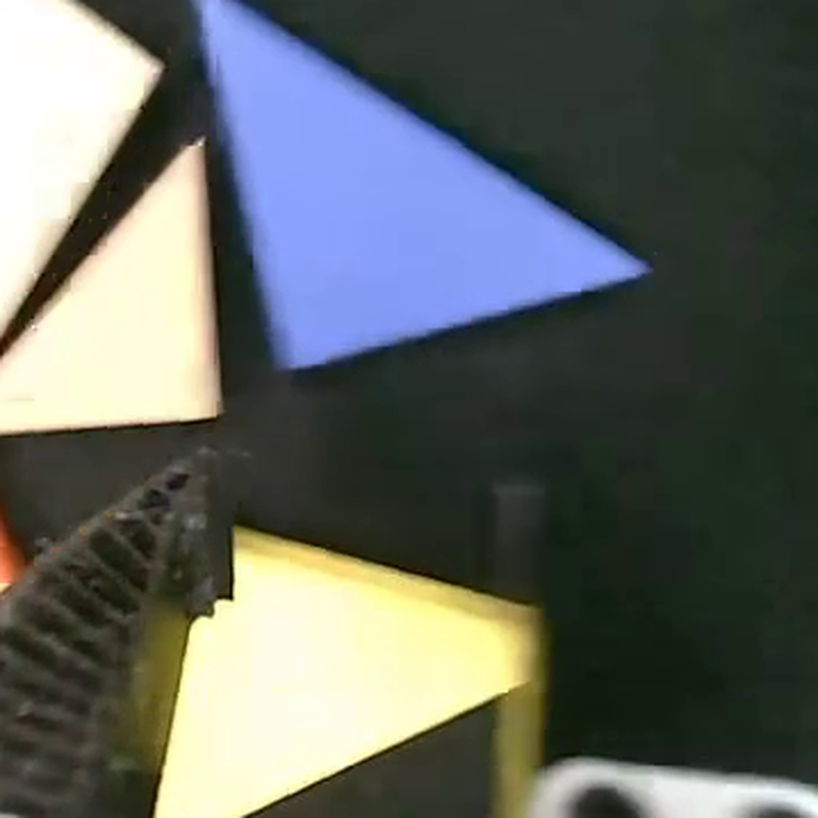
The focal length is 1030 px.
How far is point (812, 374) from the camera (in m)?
0.154
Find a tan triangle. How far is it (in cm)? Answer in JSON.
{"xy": [124, 331], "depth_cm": 13.4}
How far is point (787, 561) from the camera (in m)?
0.164
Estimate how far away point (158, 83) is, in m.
0.132
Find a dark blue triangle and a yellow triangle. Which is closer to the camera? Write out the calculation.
Dark blue triangle: at (372, 206), depth ≈ 13.1 cm
Yellow triangle: at (326, 673), depth ≈ 15.2 cm
Compare the depths: 13.1 < 15.2
Closer to the camera: dark blue triangle
